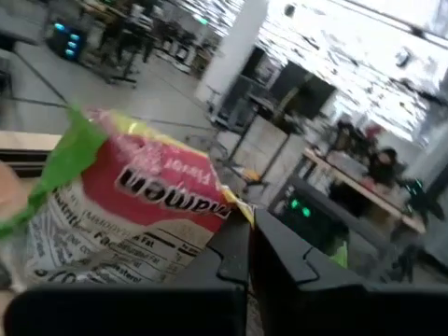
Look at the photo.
[request] depth of point (x=190, y=136)
In m, please. Roughly is fine. Just the number.
[reply] 4.3
[request] Is the separation between the ramen packet at (x=123, y=210) and the camera under 0.2 meters? True or false?
[reply] true
[request] in the picture how much farther away point (x=374, y=174) is than point (x=251, y=225)
In m, please. Roughly is fine. Just the number.
[reply] 3.1
[request] How far is the ramen packet at (x=123, y=210) located from point (x=374, y=174) (m)? Roughly is fine. Just the number.
[reply] 3.5
[request] Would you say point (x=398, y=27) lies more than 9 meters from where the camera is? True or false?
[reply] false
[request] More than 8 meters between the camera and point (x=214, y=117)? True or false?
[reply] false
[request] Judge whether point (x=447, y=278) lies more than 2 meters away from the camera. True or false?
[reply] true
